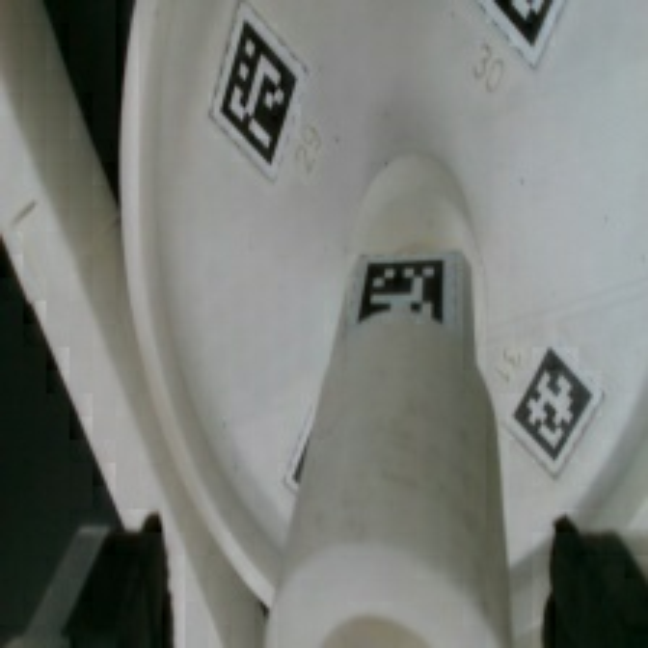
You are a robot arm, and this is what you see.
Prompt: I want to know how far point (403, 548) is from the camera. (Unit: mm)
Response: Close to 71 millimeters.

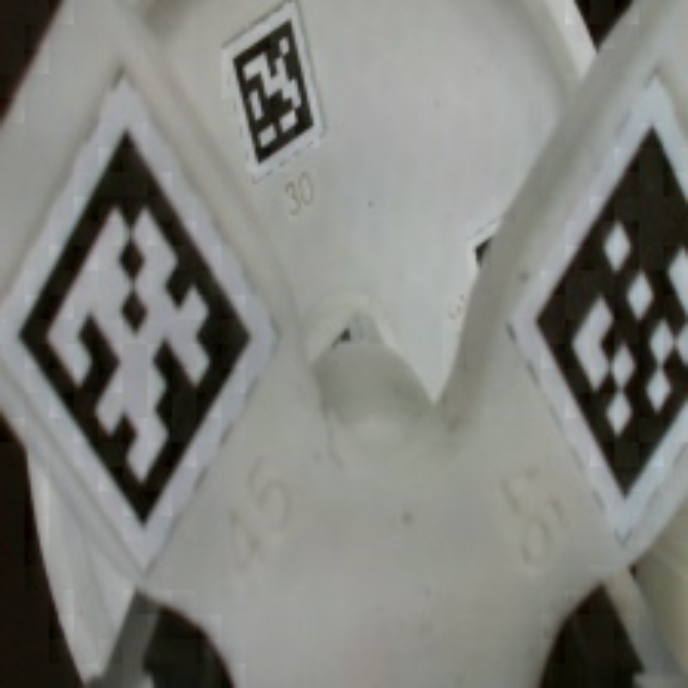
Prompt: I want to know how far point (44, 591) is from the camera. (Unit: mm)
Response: Close to 175 millimeters.

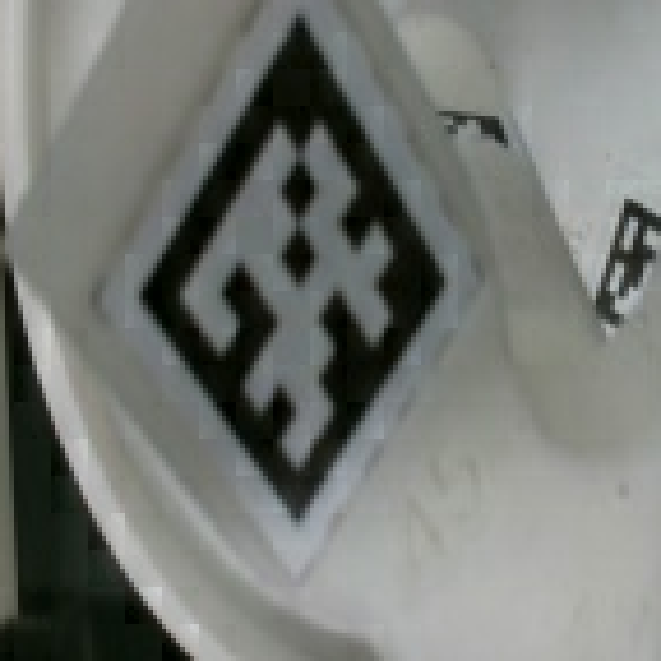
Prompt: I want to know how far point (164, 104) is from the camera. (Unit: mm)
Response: Close to 63 millimeters.

